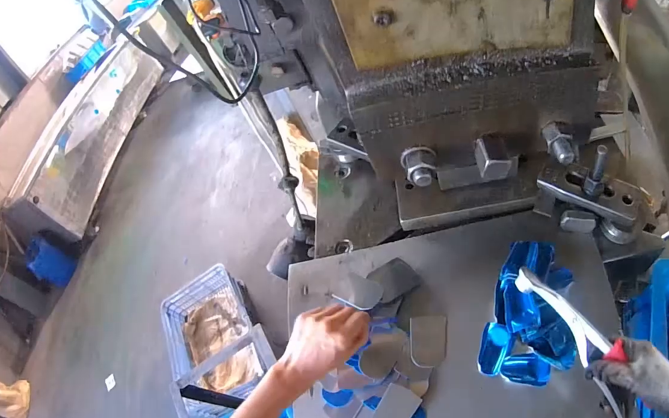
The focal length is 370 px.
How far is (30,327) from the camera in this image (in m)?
2.118

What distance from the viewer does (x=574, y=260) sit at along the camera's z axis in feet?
1.445

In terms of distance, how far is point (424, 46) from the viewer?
288 mm

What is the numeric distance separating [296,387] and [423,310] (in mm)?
205

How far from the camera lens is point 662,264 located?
1.207 feet

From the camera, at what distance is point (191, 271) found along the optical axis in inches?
73.16

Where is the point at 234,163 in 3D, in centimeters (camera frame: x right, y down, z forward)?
(-62.6, -29.2, 226.4)

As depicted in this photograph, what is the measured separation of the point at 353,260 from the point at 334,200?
0.125 m

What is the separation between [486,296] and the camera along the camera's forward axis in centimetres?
45.9

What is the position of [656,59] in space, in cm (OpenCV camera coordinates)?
(143.7, -74.1, 111.1)

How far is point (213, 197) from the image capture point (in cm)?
213.1

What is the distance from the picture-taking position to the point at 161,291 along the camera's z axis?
1.903m

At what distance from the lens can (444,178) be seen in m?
0.520

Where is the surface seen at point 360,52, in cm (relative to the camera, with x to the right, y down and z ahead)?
(2.1, -13.2, 29.5)
